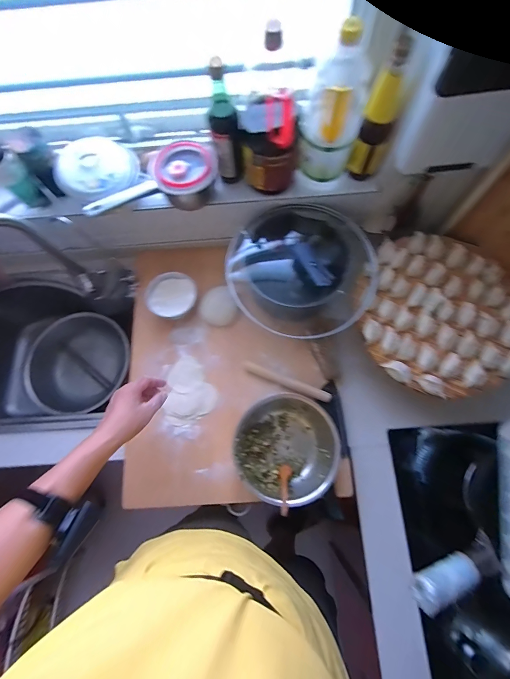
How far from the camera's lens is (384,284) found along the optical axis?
2.432ft

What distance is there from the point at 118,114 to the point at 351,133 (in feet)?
1.709

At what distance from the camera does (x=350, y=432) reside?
31.25 inches

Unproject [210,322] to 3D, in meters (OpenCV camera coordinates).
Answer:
(-0.114, -0.044, 0.817)

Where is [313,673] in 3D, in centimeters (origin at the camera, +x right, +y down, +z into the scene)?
(5.8, 33.0, 31.8)

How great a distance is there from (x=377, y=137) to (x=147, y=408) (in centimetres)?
70.3

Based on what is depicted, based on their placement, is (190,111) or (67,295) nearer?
(190,111)

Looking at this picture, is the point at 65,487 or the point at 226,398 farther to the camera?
the point at 226,398

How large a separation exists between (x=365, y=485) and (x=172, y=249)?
0.787 m

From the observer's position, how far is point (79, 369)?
3.402 feet

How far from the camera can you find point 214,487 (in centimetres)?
71.3

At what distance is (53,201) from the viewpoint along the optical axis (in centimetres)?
78.2

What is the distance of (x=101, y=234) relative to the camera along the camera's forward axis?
82.5 cm

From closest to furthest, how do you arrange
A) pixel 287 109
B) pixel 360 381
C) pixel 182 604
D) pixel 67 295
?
1. pixel 182 604
2. pixel 287 109
3. pixel 360 381
4. pixel 67 295

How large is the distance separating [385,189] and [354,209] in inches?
3.12

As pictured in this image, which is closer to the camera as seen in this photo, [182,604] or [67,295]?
[182,604]

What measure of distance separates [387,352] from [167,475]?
1.835ft

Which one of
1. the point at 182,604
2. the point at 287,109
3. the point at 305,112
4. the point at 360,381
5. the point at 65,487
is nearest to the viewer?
the point at 182,604

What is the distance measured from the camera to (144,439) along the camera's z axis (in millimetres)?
734

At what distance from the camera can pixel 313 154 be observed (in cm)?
69.7

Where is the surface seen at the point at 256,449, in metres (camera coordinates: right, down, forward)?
(0.002, 0.244, 0.711)

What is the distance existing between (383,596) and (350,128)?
94.6cm

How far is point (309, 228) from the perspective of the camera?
0.813 meters
